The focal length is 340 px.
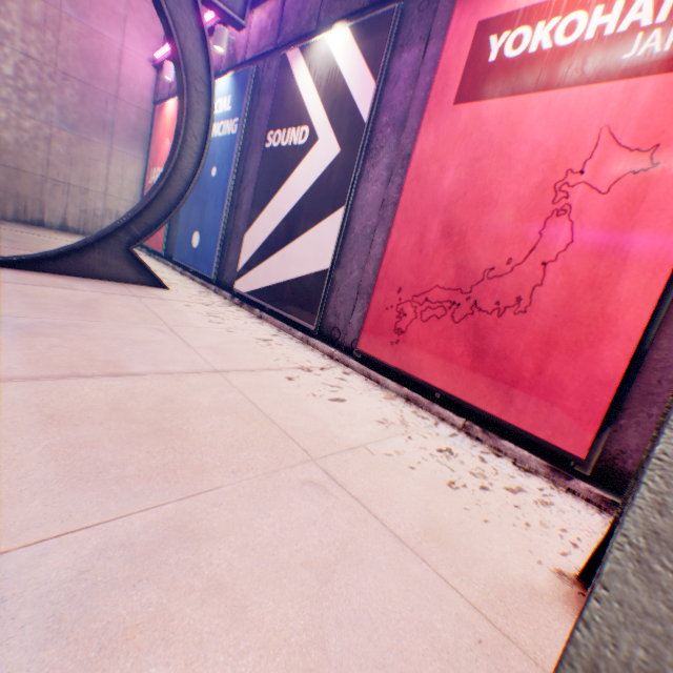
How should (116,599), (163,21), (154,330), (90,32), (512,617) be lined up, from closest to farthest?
(116,599) → (512,617) → (154,330) → (163,21) → (90,32)

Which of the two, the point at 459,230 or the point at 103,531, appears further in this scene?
the point at 459,230

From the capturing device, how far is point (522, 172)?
3150mm

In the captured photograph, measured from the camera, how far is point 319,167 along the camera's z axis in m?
5.17

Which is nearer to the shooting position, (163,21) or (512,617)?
(512,617)

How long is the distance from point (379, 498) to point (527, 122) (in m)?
3.52

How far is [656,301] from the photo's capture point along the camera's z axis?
98.6 inches

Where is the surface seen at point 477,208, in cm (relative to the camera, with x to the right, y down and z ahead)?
(144, -130, 343)

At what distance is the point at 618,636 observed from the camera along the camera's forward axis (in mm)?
774

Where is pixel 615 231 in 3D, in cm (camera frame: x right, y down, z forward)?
(220, -83, 265)

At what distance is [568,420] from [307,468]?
7.34 feet

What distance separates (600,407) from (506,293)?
1208mm

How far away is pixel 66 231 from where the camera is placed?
11031 mm

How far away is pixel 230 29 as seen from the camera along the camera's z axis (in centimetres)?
765

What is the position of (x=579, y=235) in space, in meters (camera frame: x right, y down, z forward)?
(2.04, -0.85, 2.82)

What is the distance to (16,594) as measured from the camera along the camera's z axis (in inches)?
43.3

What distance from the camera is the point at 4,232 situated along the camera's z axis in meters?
7.82

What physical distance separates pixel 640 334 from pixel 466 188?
6.72 ft

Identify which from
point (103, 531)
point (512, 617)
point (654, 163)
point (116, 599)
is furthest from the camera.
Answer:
point (654, 163)

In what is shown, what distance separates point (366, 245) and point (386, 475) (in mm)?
3208

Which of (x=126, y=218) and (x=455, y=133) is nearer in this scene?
(x=455, y=133)

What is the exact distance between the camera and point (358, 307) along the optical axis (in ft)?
15.4

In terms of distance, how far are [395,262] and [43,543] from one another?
377cm
